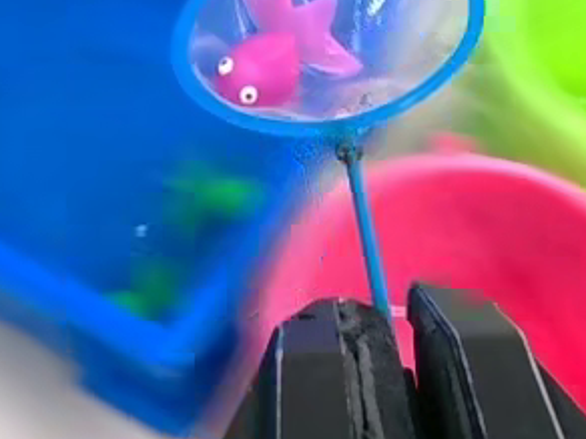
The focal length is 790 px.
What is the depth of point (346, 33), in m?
0.184
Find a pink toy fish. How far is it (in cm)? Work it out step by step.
Position in the image: (257, 77)
Opposite edges: (223, 56), (335, 17)
Span in pixels = √((335 - 223)² + (56 - 17)²) = 119 px
True span ≈ 2.8 cm
Distance = focal length · true span / span in pixels = 790 · 2.8 / 119 = 18.6 cm
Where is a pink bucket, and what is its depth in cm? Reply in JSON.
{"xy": [498, 229], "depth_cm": 23.5}
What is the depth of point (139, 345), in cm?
20.4
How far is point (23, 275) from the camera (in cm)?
21.3
